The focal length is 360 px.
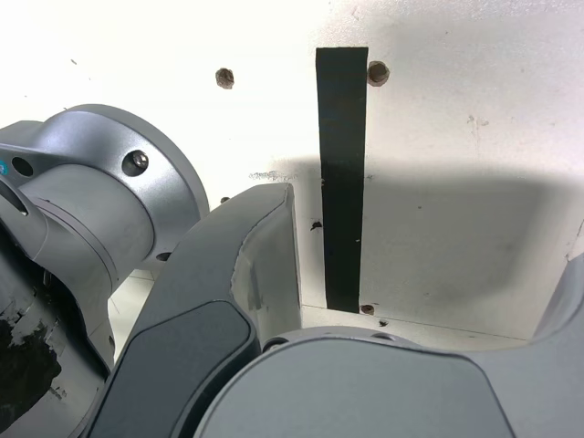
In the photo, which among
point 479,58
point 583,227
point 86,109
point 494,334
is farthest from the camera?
point 494,334

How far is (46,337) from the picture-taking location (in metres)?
0.136

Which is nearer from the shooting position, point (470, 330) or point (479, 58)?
point (479, 58)

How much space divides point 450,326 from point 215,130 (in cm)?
16.9

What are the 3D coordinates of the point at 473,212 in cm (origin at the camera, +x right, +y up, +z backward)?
(8.3, 0.3, -16.0)

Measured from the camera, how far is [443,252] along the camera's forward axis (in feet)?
0.578

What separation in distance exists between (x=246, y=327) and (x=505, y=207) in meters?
0.136

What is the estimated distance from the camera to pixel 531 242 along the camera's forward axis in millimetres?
161

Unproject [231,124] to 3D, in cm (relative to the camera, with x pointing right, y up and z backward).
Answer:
(-2.7, 4.4, -16.6)

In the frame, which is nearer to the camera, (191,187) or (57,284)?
(57,284)

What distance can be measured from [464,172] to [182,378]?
13.7 cm

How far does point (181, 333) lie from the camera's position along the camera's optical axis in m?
0.069

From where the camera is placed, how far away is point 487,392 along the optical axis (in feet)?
0.167

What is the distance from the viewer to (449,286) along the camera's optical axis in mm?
188

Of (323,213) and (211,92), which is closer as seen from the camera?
(211,92)

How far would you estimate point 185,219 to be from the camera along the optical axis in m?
0.191

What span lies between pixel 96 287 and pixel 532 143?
18.8 cm

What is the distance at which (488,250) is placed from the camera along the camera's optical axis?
0.555 feet

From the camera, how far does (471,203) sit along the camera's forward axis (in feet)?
0.518

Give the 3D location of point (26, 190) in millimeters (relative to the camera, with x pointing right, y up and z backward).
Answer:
(-116, 13, -156)

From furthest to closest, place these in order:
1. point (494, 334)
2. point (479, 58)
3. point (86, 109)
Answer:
point (494, 334)
point (86, 109)
point (479, 58)

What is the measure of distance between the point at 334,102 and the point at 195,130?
0.228ft

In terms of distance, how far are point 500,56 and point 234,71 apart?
0.101 metres
